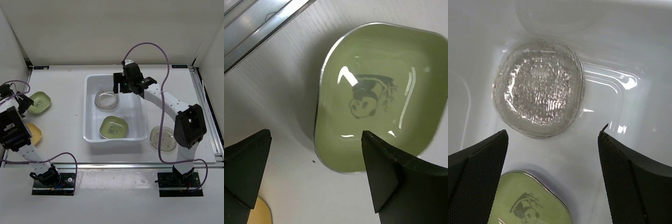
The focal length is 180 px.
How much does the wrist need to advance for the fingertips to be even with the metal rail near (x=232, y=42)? 2.6 in.
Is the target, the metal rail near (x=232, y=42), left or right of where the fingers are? Left.
